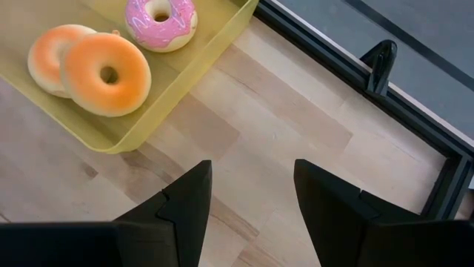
What movement along the gripper's own three axes takes its tips to the black frame rail located at (x=367, y=81)? Use a full sentence. The TCP reaches the black frame rail located at (x=367, y=81) after a tool-frame translation of 15.5 cm to the right, 0.9 cm up and 21.0 cm forward.
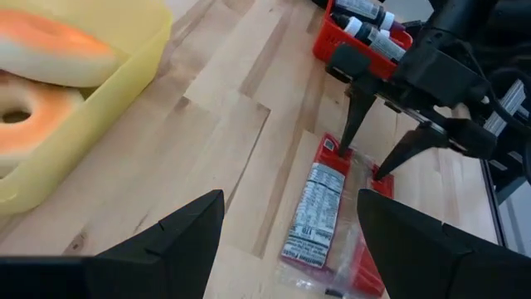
What movement along the gripper's own three axes takes its tips to the yellow bin located at (x=129, y=23)? Use a full sentence. The TCP reaches the yellow bin located at (x=129, y=23) after a tool-frame translation of 13.4 cm to the left, 8.2 cm up and 16.5 cm forward.
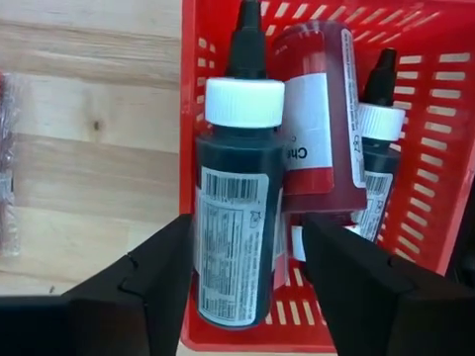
What movement along the gripper's own three axes takes its tips to the small dark bottle located at (x=240, y=149)? Use a full sentence. The TCP reaches the small dark bottle located at (x=240, y=149) after a tool-frame translation of 0.6 cm to the left, 2.6 cm up and 0.6 cm forward.
